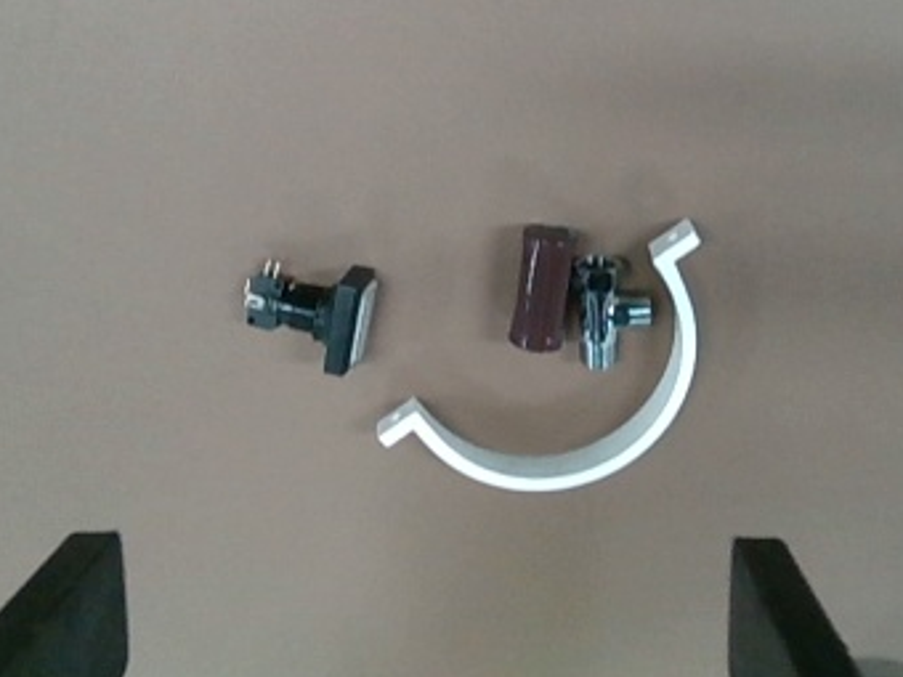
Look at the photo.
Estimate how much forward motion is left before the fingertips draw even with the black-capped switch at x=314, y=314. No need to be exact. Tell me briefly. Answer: Around 14 inches forward.
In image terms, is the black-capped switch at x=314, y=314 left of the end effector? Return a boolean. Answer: True
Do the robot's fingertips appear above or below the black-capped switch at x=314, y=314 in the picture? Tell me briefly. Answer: The robot's fingertips appear below the black-capped switch at x=314, y=314 in the picture.
